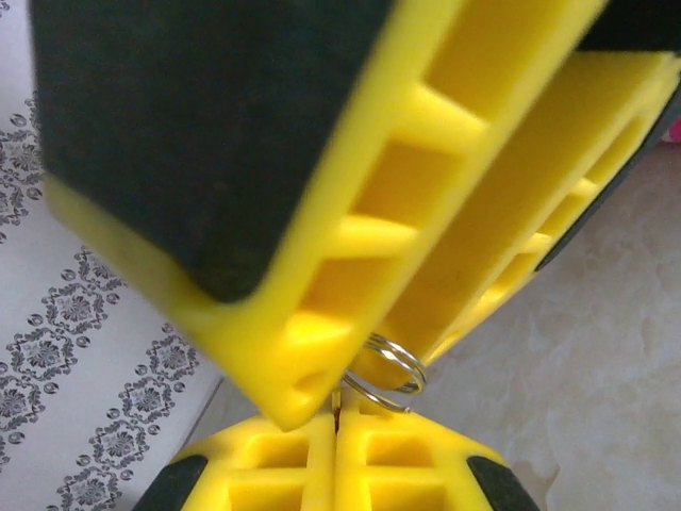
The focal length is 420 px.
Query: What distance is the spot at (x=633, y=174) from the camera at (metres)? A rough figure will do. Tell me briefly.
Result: From where the picture was taken, the spot at (x=633, y=174) is about 0.29 m away.
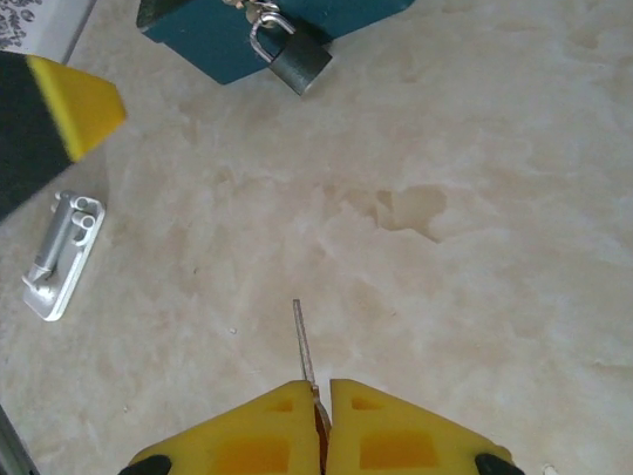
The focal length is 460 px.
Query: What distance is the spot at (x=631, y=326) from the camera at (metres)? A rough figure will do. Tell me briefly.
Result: From where the picture was taken, the spot at (x=631, y=326) is about 0.17 m away.
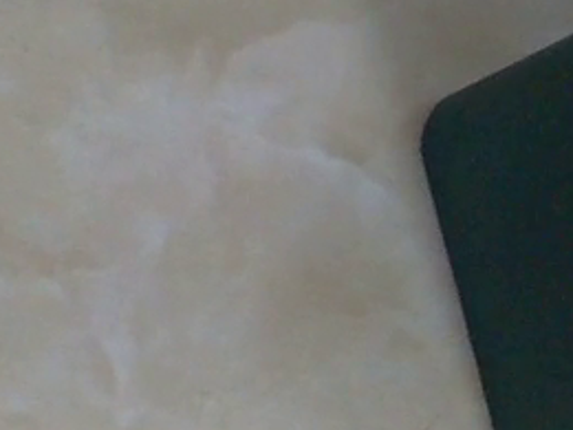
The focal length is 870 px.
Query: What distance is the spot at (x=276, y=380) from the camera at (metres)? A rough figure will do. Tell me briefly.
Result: From where the picture was taken, the spot at (x=276, y=380) is about 0.16 m away.
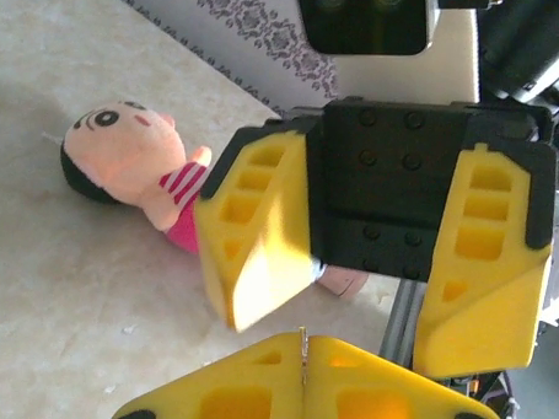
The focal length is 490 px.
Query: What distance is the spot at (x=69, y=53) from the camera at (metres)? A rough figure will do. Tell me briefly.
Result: From where the picture was taken, the spot at (x=69, y=53) is about 0.61 m away.
